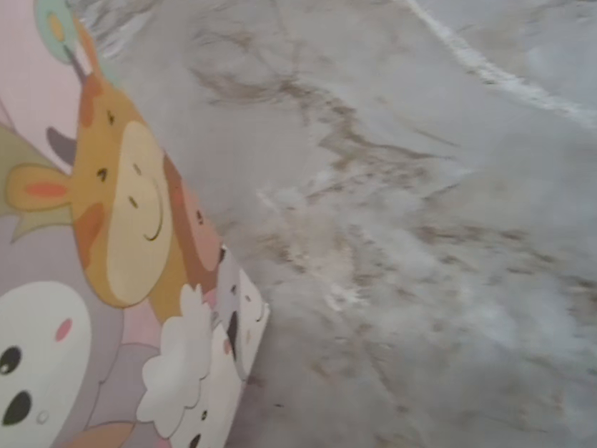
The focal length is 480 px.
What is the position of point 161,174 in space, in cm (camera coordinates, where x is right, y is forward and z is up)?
(-4.2, 14.3, 1.4)

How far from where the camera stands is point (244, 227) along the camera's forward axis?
0.879 feet

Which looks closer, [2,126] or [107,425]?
[2,126]

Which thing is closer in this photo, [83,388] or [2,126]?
[2,126]

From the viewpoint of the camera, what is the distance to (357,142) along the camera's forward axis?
28.5 centimetres

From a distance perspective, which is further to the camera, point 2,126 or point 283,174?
point 283,174

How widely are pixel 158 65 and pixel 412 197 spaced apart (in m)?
0.226

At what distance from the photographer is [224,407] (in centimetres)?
18.1

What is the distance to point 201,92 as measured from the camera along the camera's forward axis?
13.43 inches

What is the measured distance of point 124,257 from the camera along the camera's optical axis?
0.121 metres

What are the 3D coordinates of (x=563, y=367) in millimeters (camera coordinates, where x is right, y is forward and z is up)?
(97, 203, -52)

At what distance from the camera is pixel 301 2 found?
1.214 ft

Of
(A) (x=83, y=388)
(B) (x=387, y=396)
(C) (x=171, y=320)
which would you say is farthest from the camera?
(B) (x=387, y=396)

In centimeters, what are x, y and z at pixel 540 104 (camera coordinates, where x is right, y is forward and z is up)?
(11.6, 27.4, 5.4)

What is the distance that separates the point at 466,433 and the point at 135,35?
14.49 inches

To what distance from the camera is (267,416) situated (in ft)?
0.685

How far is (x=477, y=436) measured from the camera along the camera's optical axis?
193 mm

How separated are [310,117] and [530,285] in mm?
147

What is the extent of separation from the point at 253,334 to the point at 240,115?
6.23 inches

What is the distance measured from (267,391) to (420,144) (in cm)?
14.6

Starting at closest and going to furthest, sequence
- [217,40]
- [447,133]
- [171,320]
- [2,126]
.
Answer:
[2,126], [171,320], [447,133], [217,40]

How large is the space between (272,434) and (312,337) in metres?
0.045

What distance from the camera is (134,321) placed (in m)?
0.125
